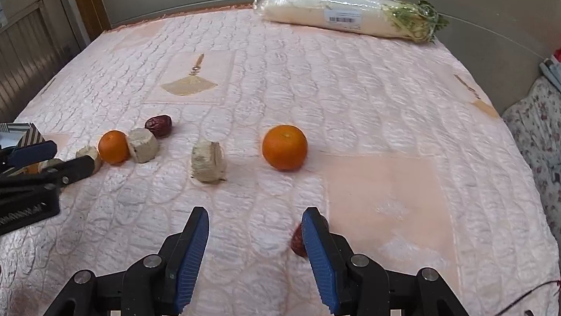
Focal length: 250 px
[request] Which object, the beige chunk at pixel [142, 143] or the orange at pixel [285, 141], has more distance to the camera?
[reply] Probably the beige chunk.
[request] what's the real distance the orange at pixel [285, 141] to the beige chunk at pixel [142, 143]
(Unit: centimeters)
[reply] Around 12.4cm.
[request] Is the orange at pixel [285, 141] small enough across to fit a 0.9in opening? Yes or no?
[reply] no
